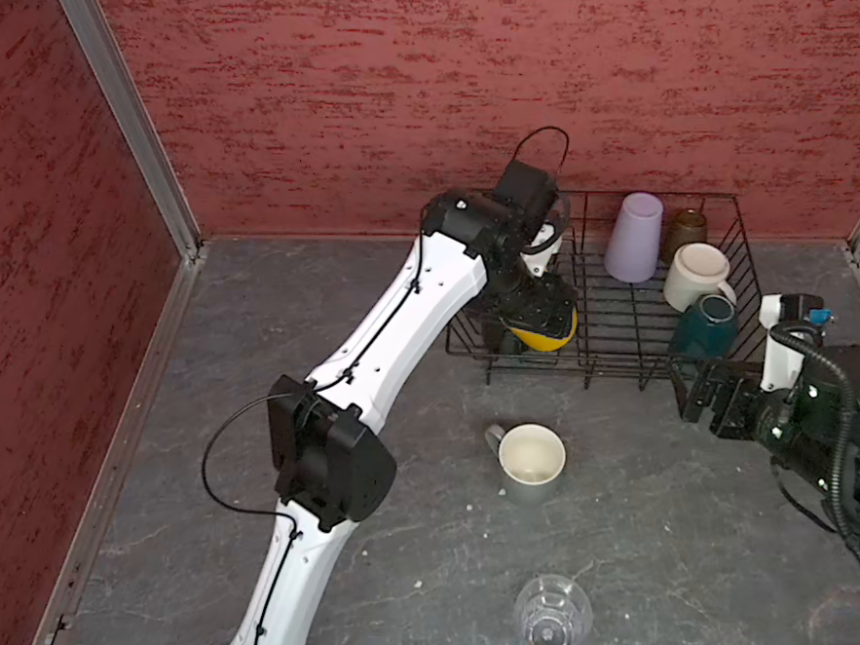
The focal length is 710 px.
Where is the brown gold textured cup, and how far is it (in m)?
(690, 225), 1.129 m
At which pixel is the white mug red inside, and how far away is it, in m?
(698, 270), 1.066 m
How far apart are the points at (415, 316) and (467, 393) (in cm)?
45.9
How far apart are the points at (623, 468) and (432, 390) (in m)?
0.30
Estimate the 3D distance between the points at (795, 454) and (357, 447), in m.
0.37
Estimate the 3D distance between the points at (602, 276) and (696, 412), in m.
0.52
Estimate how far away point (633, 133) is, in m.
1.10
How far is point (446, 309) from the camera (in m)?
0.62
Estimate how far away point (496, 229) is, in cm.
63.2
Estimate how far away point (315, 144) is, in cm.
112.2
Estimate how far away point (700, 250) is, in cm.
109.8
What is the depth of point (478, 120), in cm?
107.4
